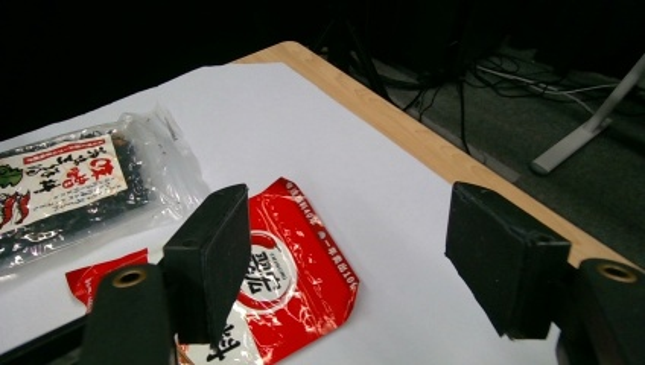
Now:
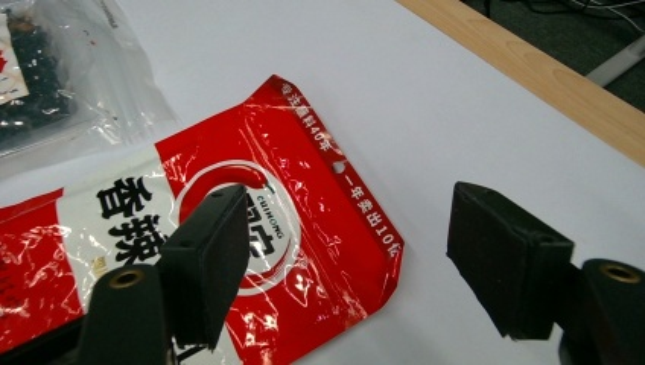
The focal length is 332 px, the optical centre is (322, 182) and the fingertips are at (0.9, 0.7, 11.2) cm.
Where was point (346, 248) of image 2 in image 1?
[325, 285]
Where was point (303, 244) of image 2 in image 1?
[298, 283]
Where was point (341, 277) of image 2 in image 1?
[321, 304]
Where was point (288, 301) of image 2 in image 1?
[288, 318]
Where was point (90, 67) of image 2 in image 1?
[163, 169]
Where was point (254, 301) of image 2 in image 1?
[266, 318]
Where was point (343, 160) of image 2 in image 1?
[324, 230]
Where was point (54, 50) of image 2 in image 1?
[139, 158]
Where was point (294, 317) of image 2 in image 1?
[292, 327]
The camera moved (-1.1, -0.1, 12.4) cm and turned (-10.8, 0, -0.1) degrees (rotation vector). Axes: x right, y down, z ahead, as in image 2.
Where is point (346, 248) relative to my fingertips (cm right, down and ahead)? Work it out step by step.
Match in image 1: (325, 285)
Lens distortion: small
Without the rotation = (325, 285) rotated by (10.8, 0, 0.1) degrees = (325, 219)
Shift in y = 219 − 248 = -29 px
Pixels from centre = 219 − 182 = 37 px
Depth = (focal length × move down − pixels from centre × move ahead) / shift = (332 × (-0.1) − 37 × 12.4) / (-29) = (-33.2 − 458.8) / (-29) = -492 / (-29) = 17.0 cm
Right of the camera = (x − centre x) × depth / focal length = (346 − 322) × 17.0 / 332 = 1.2 cm
Down from the camera = (y − centre y) × depth / focal length = (248 − 182) × 17.0 / 332 = 3.4 cm
Offset = (right, down, depth) − fingertips = (1.2, 3.4, 17.0) − (0.9, 0.7, 11.2) = (0.3, 2.7, 5.8) cm
If I closed now, would that point be between the fingertips? no
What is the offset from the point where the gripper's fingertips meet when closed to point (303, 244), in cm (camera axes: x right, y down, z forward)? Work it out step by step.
Match in image 1: (298, 283)
Lens distortion: small
Without the rotation = (298, 283) rotated by (10.8, 0, 0.1) degrees = (299, 218)
Shift in y = 218 − 244 = -26 px
Pixels from centre = 218 − 182 = 36 px
Depth = (focal length × move down − pixels from centre × move ahead) / shift = (332 × (-0.1) − 36 × 12.4) / (-26) = (-33.2 − 446.4) / (-26) = -479.6 / (-26) = 18.4 cm
Right of the camera = (x − centre x) × depth / focal length = (303 − 322) × 18.4 / 332 = -1.1 cm
Down from the camera = (y − centre y) × depth / focal length = (244 − 182) × 18.4 / 332 = 3.4 cm
Offset = (right, down, depth) − fingertips = (-1.1, 3.4, 18.4) − (0.9, 0.7, 11.2) = (-2.0, 2.7, 7.2) cm
If I closed now, would that point be between the fingertips? no
